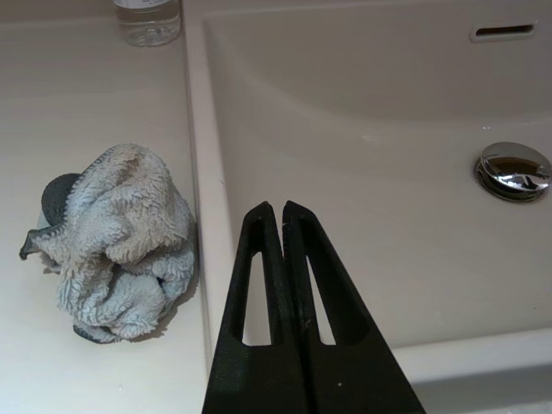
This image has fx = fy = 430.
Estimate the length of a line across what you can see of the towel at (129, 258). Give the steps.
Real span ≈ 8.5 cm
Endpoints: (71, 188), (171, 309)
Span in the image = √((171 - 71)² + (309 - 188)²) = 157 px
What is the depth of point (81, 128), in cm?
38.9
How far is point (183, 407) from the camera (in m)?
0.223
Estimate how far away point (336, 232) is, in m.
0.327
